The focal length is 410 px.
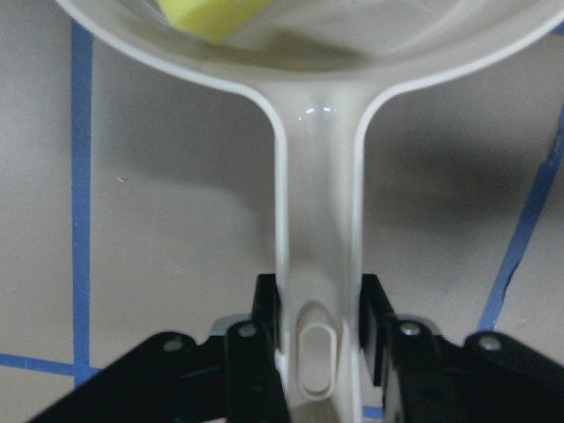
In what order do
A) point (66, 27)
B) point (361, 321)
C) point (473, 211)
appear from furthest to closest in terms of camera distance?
point (473, 211), point (66, 27), point (361, 321)

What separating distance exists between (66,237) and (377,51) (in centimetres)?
18.2

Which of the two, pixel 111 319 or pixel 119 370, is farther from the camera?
pixel 111 319

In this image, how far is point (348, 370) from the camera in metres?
0.149

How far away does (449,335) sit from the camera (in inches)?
9.29

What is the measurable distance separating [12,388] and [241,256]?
6.49 inches

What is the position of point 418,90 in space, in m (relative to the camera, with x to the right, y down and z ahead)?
(0.064, -0.059, 0.198)

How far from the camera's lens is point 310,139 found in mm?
154

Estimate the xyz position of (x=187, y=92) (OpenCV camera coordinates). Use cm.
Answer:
(-4.8, -5.7, 19.7)

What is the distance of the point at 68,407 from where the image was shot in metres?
0.082

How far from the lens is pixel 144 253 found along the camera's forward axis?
0.221 meters

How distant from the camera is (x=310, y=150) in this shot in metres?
0.154

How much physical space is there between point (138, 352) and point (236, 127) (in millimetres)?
128

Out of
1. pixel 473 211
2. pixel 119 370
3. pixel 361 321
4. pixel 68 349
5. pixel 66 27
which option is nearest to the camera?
pixel 119 370

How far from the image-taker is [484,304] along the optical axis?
9.10 inches

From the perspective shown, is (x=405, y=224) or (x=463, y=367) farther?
(x=405, y=224)

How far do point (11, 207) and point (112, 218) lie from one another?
0.053 meters

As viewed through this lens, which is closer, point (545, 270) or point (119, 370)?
point (119, 370)

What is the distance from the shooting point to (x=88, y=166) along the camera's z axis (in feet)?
0.681

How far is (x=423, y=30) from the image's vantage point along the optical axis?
0.540ft

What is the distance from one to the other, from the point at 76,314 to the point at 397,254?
0.183m

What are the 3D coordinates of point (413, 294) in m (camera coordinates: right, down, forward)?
(0.072, 0.047, 0.229)

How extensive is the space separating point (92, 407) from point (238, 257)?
14.1 centimetres
